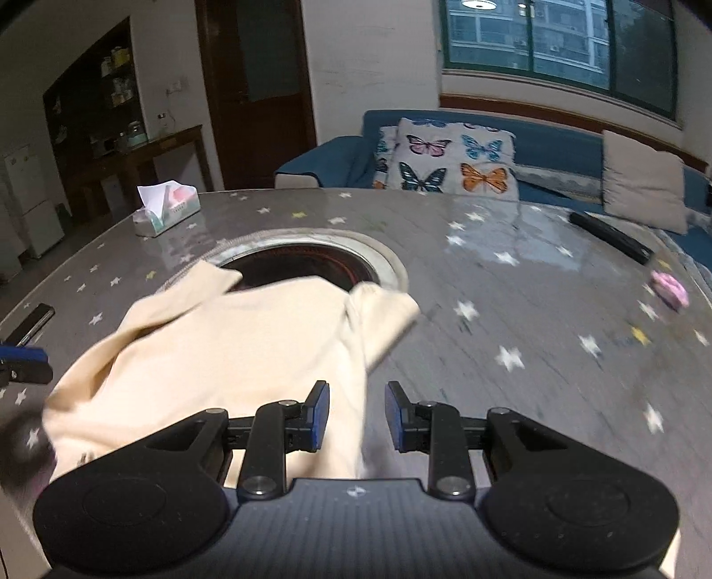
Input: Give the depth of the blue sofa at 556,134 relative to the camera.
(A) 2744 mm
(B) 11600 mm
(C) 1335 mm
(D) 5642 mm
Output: C
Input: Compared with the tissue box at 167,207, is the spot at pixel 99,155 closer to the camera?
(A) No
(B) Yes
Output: A
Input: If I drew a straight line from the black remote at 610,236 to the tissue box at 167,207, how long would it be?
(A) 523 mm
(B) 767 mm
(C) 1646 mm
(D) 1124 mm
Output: B
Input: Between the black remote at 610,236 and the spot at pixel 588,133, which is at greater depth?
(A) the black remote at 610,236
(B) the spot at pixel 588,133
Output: B
